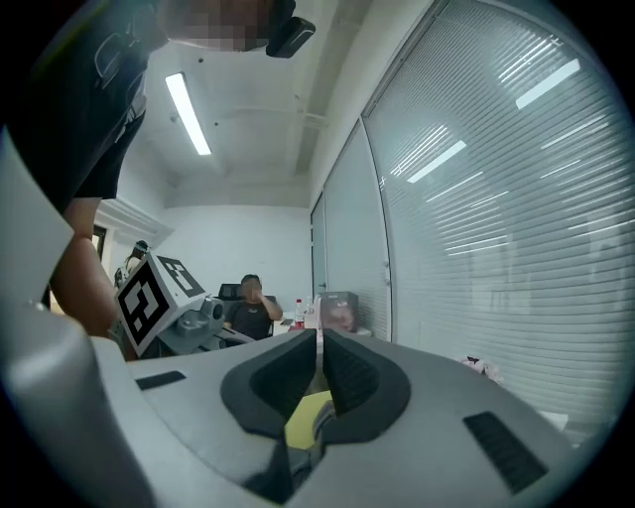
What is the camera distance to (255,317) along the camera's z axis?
1208 millimetres

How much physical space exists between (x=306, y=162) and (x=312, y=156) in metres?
0.203

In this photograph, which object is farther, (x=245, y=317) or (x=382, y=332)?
(x=245, y=317)

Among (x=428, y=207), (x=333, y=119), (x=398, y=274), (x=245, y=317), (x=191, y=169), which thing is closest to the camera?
(x=428, y=207)

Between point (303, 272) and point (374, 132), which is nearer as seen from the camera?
point (374, 132)

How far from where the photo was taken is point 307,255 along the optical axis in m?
2.730

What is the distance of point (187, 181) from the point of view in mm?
2381

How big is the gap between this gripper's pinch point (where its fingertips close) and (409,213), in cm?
72.7

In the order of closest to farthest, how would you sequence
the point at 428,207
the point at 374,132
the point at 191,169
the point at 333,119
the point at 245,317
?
the point at 428,207, the point at 374,132, the point at 245,317, the point at 333,119, the point at 191,169

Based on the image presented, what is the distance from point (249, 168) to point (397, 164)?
3117 mm

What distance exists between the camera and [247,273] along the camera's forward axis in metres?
2.447

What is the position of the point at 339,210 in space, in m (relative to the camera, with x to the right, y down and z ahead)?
(0.201, -0.434, 1.438)

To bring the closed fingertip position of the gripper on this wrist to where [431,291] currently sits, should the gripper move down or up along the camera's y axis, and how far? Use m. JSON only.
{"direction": "down", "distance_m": 0.097}

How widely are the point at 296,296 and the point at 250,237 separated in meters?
1.333

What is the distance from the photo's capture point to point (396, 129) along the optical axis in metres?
0.633

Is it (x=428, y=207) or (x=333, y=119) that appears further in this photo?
(x=333, y=119)

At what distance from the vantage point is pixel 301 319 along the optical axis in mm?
910

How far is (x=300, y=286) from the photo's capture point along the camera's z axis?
8.599 feet

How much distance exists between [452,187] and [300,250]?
2460mm

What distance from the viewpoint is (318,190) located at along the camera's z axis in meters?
2.129

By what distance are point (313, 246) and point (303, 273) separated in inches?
20.27

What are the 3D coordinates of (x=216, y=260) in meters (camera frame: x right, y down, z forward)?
(-1.811, 0.101, 2.345)

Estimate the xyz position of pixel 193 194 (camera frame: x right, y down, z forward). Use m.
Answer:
(-2.536, -1.211, 2.389)

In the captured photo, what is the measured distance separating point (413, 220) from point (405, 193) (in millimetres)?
147

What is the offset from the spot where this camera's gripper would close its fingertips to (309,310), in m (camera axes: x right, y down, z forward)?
(-0.064, 0.327, 0.885)

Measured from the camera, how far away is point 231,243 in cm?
245.3

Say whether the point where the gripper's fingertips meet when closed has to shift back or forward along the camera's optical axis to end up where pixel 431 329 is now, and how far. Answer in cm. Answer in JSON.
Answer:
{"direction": "forward", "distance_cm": 39.4}
